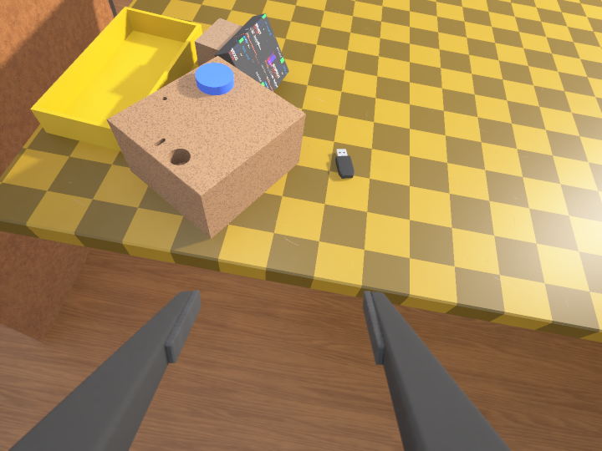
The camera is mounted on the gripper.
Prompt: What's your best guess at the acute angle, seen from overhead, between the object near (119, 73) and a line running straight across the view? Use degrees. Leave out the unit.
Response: 77

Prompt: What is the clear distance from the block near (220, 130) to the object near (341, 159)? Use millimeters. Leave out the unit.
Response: 44

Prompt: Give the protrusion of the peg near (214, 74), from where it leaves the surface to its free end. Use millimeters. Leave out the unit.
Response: 10

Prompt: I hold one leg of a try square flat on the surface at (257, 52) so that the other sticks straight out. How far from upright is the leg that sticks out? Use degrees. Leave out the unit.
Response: 61

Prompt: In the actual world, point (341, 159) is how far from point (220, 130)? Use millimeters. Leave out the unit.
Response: 152

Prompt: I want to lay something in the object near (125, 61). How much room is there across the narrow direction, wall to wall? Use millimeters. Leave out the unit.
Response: 99

